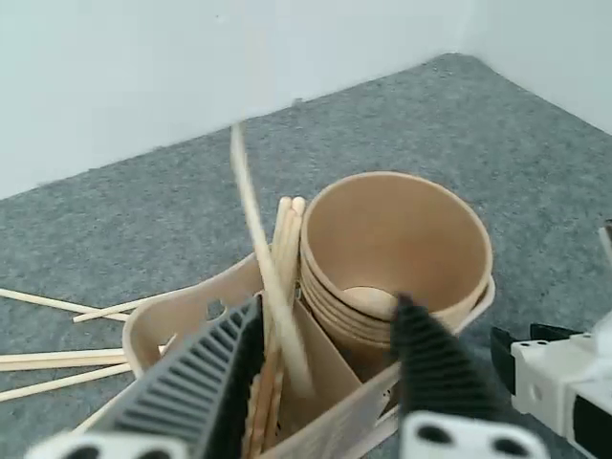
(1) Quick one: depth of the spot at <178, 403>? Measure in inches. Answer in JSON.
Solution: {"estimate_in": 3.4}
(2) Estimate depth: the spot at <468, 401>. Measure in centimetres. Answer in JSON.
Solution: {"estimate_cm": 8.3}
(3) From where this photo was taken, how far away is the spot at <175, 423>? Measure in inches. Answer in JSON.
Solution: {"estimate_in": 3.2}
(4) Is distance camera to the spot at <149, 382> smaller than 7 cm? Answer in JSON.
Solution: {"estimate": false}
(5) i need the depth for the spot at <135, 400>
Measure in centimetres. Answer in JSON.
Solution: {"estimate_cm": 8.4}
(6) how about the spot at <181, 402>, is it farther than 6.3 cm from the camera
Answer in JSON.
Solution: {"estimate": true}
